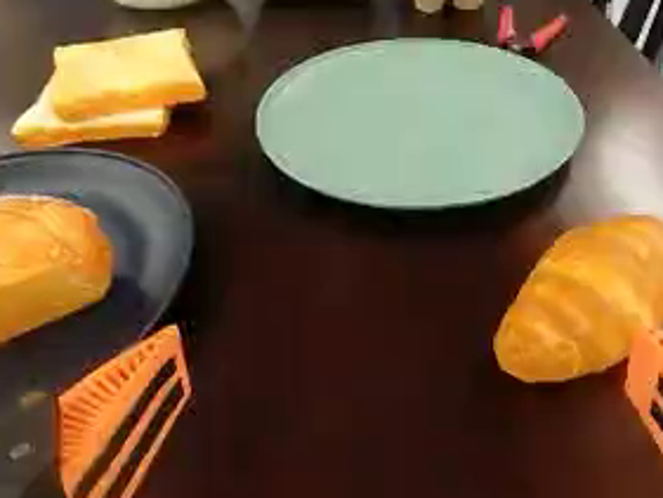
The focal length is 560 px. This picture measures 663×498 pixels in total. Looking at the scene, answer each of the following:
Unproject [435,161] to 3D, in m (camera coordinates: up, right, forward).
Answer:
(0.064, 0.076, 0.401)

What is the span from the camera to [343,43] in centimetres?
57.9

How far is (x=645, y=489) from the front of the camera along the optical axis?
0.225 m

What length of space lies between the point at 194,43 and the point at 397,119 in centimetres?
27.0

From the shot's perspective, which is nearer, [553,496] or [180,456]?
[553,496]

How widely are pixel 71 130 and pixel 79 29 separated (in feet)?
0.857

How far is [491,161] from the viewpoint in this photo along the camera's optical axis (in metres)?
0.394

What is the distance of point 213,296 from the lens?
0.334 m

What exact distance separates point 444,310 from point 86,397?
0.655 ft

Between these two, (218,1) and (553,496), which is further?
(218,1)

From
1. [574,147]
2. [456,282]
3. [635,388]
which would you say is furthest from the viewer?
[574,147]

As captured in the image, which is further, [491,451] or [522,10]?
[522,10]

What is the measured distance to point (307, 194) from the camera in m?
0.396

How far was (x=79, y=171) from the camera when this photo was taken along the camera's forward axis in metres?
0.420

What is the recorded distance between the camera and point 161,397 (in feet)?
0.570

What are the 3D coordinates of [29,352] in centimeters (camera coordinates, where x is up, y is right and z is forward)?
(-5.2, -15.1, 31.0)

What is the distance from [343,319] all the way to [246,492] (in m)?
0.099

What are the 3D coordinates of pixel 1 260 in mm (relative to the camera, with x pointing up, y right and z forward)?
(-5, -155, 290)

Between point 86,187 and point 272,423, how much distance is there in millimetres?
234

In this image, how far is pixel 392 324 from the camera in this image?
0.304 metres

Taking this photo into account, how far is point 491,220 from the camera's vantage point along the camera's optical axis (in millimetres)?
359

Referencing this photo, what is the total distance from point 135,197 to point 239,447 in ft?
0.658

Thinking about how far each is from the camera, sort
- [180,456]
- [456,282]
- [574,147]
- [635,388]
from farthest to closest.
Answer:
1. [574,147]
2. [456,282]
3. [180,456]
4. [635,388]
